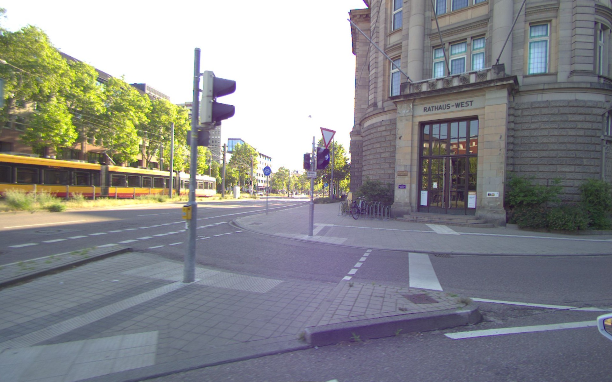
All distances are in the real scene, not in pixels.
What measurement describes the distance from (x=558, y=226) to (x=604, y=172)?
19.1 ft

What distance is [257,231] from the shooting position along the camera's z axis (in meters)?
11.6

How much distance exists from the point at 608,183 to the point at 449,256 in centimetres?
1521

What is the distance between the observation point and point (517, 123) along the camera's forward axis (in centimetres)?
1602

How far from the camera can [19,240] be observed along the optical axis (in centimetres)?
750

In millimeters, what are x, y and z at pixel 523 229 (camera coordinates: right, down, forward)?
(9591, 1545, 14006)

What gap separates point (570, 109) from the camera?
15.5 metres

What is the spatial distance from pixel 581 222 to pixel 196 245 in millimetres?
15864

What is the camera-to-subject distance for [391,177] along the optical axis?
796 inches

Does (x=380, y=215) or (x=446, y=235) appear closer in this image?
(x=446, y=235)

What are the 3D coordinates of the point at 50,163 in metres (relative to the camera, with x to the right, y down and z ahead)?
(-21.49, -2.42, 26.19)

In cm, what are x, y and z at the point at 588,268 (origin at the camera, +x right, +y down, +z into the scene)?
(606, 156, 678)

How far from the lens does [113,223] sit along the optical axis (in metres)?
11.5

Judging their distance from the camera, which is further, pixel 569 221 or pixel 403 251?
pixel 569 221

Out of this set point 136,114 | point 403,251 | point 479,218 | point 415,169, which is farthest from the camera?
point 136,114

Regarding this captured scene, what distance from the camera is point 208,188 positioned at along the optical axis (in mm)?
50835

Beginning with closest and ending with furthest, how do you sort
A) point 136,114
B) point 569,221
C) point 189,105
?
point 189,105, point 569,221, point 136,114

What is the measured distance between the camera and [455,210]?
17225 millimetres

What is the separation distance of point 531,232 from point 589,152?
20.2 feet

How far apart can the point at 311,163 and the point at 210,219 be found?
19.7ft

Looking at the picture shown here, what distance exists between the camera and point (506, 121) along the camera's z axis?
16046mm

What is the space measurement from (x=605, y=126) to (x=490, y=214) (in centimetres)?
828

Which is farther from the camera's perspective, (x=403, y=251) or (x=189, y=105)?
(x=403, y=251)
